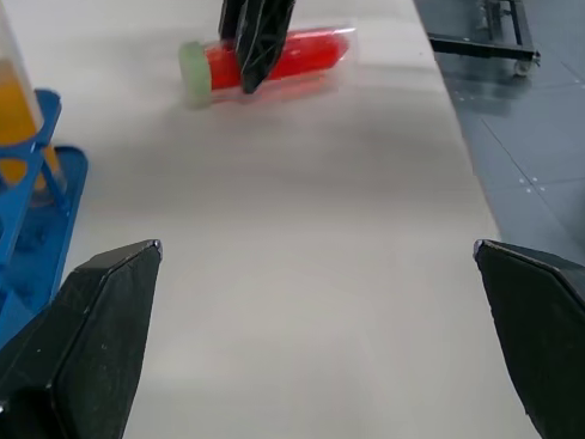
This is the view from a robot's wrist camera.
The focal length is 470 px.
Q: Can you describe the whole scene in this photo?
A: A white tabletop fills most of the view, with a clear tube of red contents and a pale green end lying near the top, where a dark gripper reaches it. On the left, a blue rack holds a tube with orange contents, and two dark gripper fingers show at the lower left and right edges. A grey tiled floor is visible at the upper right.
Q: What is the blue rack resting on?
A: The blue rack is on the white table.
Q: is pixel (24, 93) more distant from the lens than the red tube located at (309, 54)
(Y/N)
A: N
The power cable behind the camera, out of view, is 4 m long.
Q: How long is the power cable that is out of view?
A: 4 m
Q: Pixel (193, 159) — depth?
A: 274 millimeters
Q: Between pixel (227, 48) and the red tube located at (309, 54), how far is it?
A: 53 millimeters
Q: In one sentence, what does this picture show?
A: It shows a gripper's view of a white table with a red tube lying on it, a second dark gripper at that tube, and a blue rack holding an orange tube.
